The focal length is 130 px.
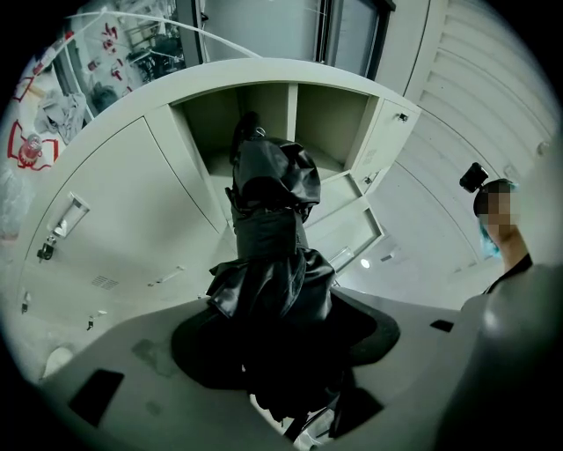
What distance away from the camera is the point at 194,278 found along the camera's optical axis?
376mm

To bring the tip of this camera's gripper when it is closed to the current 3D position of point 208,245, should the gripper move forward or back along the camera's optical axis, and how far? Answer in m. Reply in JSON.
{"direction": "forward", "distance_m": 0.190}

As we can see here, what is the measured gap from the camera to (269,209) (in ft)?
0.346

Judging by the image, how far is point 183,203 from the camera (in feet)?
0.608

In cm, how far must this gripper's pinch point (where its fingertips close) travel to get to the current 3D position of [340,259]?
28.3

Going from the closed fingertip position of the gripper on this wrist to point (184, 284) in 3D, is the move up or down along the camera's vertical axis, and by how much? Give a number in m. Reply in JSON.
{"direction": "down", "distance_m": 0.150}

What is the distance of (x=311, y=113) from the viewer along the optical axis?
0.411 meters

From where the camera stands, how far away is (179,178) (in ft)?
0.505

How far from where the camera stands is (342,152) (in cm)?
38.9

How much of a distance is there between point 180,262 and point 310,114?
2.134 ft

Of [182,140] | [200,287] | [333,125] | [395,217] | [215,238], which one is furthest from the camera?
[395,217]

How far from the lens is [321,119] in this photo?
38.9cm

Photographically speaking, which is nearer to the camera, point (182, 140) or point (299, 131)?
point (182, 140)

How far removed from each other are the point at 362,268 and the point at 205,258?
5927mm

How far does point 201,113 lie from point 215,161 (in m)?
0.189

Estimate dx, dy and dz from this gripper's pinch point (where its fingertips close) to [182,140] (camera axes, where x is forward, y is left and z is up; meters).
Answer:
(0.015, 0.132, 0.158)

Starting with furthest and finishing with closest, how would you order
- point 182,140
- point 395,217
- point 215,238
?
point 395,217 > point 215,238 > point 182,140

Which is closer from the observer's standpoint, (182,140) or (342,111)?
(182,140)

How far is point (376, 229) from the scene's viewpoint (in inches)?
15.45

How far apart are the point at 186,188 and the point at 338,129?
44.9 cm

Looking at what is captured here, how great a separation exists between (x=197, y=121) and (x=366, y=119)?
21.49 inches

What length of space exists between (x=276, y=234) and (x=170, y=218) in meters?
0.208

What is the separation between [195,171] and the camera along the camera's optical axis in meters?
0.163

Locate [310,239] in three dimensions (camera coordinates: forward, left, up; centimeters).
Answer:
(32.5, -6.8, -3.5)

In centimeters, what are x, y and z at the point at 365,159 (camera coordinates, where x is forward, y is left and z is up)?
(40.0, -29.4, 23.1)

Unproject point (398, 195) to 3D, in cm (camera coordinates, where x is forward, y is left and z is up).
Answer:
(147.7, -161.4, 41.6)

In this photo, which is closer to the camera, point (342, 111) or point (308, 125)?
point (342, 111)
